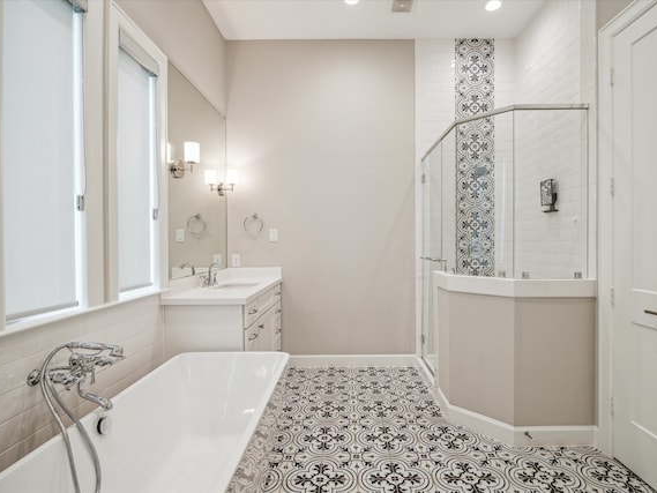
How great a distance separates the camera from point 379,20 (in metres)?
3.33

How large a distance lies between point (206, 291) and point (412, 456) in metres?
1.81

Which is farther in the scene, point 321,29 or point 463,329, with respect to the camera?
point 321,29

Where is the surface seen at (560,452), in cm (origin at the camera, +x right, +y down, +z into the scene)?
(146, 129, 215)

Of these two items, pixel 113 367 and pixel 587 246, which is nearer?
pixel 113 367

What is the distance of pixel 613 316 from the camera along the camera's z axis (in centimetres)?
210

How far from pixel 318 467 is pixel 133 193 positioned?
6.38 feet

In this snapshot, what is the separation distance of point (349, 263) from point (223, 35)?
2677mm

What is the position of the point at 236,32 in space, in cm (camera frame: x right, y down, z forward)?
(-93, -216, 356)

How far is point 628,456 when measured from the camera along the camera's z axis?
1976mm

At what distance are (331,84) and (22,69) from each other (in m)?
2.81

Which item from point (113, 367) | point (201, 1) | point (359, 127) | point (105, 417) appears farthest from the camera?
point (359, 127)

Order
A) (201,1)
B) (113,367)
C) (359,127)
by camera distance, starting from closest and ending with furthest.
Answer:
(113,367) < (201,1) < (359,127)

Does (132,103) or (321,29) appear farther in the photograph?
(321,29)

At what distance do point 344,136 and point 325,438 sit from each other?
9.22 feet

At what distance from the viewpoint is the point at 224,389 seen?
2.09 meters

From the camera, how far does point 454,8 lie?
314cm

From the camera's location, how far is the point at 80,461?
1328 millimetres

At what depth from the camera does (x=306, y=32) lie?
140 inches

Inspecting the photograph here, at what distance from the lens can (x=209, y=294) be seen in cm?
246

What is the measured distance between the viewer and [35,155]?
1.45 meters

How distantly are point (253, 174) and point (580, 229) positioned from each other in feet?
9.65

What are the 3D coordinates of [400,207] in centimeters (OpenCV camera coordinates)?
(76, -42, 369)
